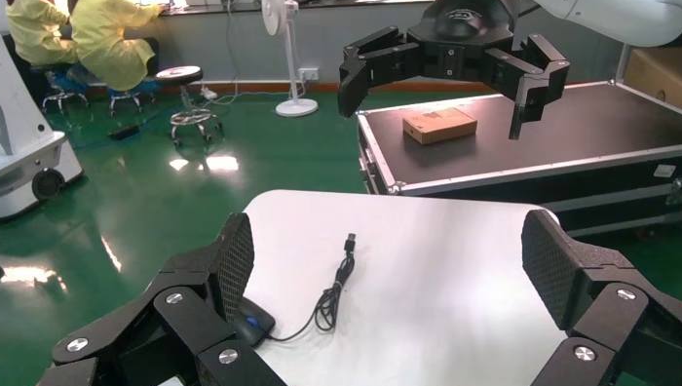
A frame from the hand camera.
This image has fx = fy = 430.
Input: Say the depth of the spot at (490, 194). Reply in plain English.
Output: In camera coordinates, the spot at (490, 194) has a depth of 1.40 metres.
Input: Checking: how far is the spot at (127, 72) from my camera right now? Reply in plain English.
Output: From the lens, the spot at (127, 72) is about 3.30 metres away.
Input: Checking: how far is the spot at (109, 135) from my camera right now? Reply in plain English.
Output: The spot at (109, 135) appears at a camera distance of 3.19 metres.
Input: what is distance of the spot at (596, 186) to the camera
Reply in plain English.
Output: From the lens, the spot at (596, 186) is about 1.46 metres away.
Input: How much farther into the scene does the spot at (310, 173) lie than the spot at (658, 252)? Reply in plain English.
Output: Along the optical axis, the spot at (310, 173) lies beyond the spot at (658, 252) by 0.85 metres.
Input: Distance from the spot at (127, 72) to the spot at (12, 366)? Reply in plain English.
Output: From the spot at (12, 366) to the spot at (127, 72) it is 2.38 metres.
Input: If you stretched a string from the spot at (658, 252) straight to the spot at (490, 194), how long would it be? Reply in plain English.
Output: The direct distance between the spot at (658, 252) and the spot at (490, 194) works out to 0.94 metres.
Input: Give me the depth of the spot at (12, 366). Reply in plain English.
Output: The estimated depth of the spot at (12, 366) from the camera is 1.52 metres.
